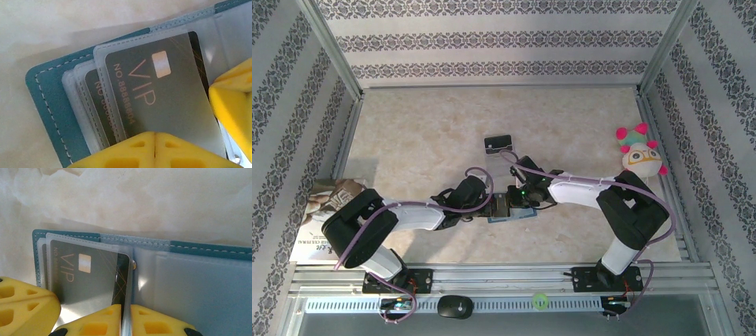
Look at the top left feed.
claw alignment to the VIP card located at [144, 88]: 4 mm left, 17 mm up
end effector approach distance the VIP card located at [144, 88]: 15 mm
